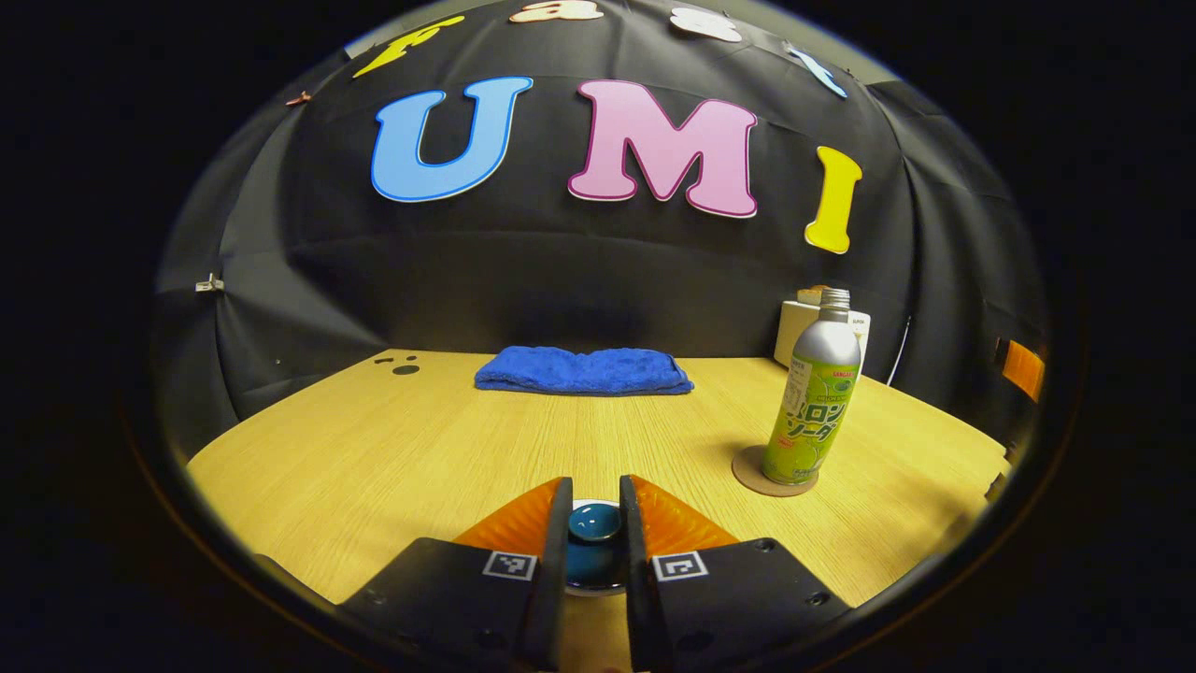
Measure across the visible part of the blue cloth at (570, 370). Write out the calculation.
True size ≈ 36.0 cm
Edges: (480, 369), (685, 373)
Size in the image = sqrt((685 - 480)^2 + (373 - 369)^2) = 205 px
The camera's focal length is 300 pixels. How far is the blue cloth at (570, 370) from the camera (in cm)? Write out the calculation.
Distance = focal length * true size / size in the image = 300 * 36.0 / 205 = 52.7 cm
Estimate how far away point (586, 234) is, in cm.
51.6
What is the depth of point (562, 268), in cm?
54.3
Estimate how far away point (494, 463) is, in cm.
26.8
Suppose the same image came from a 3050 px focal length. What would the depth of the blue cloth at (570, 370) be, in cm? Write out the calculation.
Distance = focal length * true size / size in the image = 3050 * 36.0 / 205 = 535.6 cm
